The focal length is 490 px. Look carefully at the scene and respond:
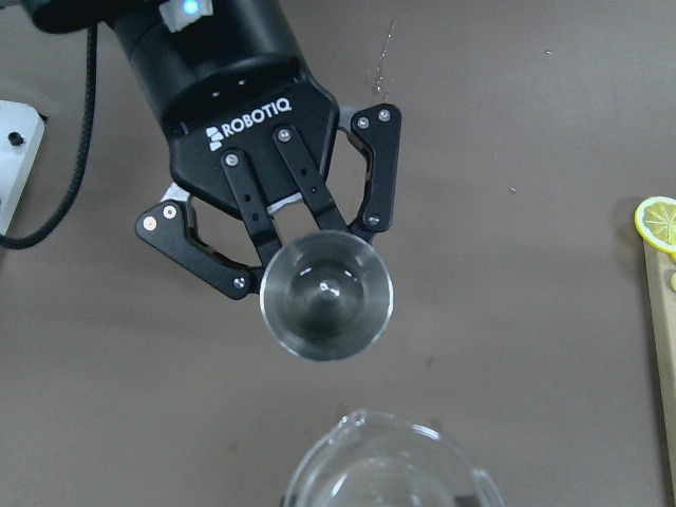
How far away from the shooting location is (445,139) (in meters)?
0.492

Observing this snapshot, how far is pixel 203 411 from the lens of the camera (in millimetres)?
377

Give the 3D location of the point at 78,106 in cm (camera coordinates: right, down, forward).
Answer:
(-24.6, -13.8, 46.1)

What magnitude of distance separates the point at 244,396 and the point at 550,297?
28.1 cm

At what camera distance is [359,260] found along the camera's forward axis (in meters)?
0.191

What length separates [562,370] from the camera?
418mm

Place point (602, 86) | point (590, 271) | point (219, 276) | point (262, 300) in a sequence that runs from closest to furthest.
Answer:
point (262, 300)
point (219, 276)
point (590, 271)
point (602, 86)

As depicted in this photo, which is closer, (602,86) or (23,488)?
(23,488)

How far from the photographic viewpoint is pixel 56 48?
48.1 cm

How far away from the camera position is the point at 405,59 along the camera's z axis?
524mm

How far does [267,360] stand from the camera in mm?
396

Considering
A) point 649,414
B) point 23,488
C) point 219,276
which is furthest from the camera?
point 649,414

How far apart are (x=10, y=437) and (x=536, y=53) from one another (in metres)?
0.615

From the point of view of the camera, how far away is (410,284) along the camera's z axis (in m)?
0.432

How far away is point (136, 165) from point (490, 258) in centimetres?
33.5

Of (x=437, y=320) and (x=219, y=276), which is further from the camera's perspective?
(x=437, y=320)

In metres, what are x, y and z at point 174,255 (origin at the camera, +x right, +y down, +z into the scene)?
(-0.073, 0.001, 0.216)

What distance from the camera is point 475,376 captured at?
1.341ft

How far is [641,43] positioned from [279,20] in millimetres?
550

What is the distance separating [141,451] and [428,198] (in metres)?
0.323

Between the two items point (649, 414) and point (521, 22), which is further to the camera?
point (521, 22)

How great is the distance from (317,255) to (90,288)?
11.32 inches

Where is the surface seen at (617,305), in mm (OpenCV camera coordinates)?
(254, 49, 445)
